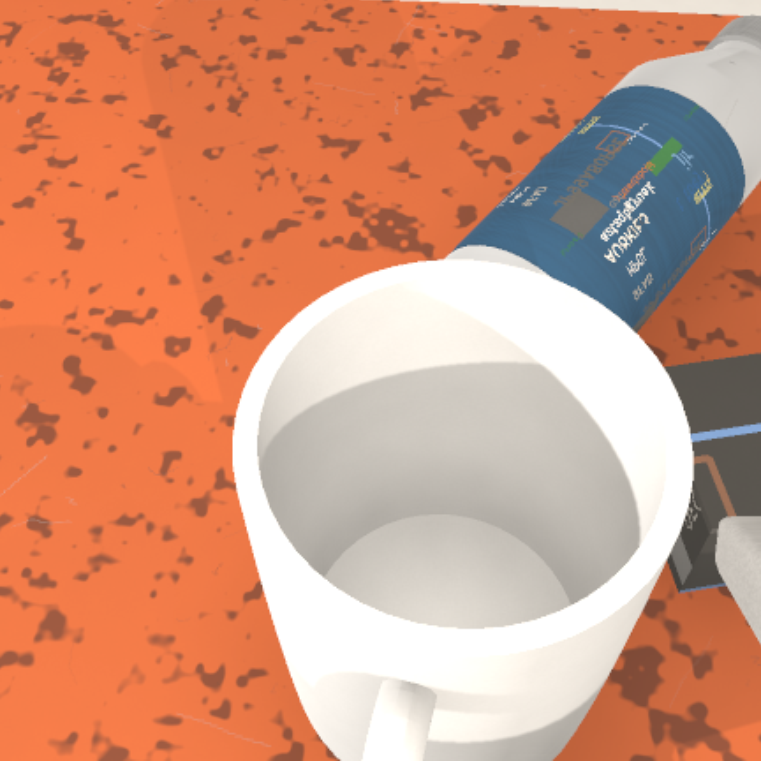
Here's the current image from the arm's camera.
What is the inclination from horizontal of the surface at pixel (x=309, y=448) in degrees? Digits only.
89
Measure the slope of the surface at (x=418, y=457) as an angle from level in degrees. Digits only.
88
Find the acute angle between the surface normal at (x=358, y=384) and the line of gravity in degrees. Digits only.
90
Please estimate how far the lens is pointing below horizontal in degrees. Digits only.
56
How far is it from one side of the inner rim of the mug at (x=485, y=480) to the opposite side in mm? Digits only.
73
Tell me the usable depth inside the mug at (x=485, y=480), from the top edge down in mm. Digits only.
99
